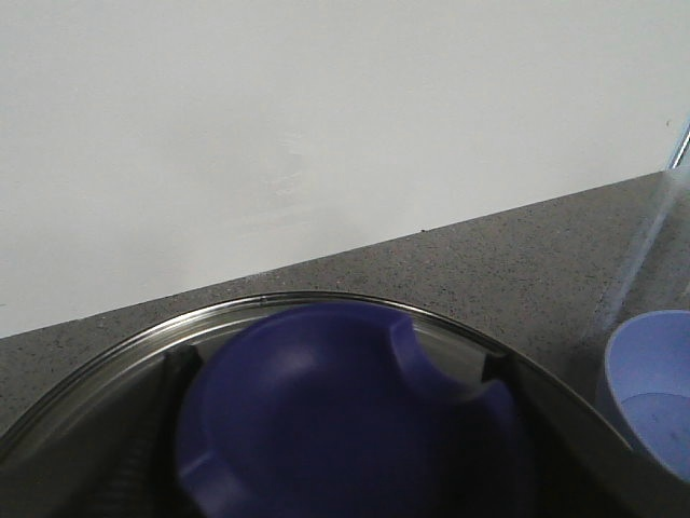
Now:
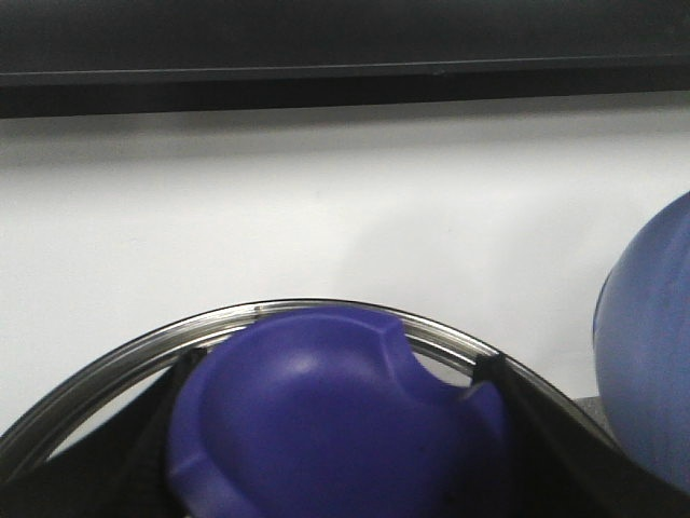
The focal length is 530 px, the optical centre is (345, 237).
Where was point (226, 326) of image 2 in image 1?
moved
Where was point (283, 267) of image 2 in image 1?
out of view
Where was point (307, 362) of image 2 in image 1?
moved
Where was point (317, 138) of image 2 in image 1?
out of view
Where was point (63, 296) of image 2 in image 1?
out of view
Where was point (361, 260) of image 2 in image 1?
out of view
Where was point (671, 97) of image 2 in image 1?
out of view
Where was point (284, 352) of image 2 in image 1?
moved
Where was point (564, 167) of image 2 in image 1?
out of view
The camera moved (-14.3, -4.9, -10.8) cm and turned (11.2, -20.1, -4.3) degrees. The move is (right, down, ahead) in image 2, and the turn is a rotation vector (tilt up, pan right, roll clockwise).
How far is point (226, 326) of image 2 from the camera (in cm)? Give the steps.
Same point in image 1: it moved, so can't triangulate
Depth by eye ≈ 16.9 cm
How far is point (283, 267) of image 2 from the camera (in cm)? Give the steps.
Same point in image 1: out of view, so can't triangulate
Depth by eye ≈ 40.6 cm
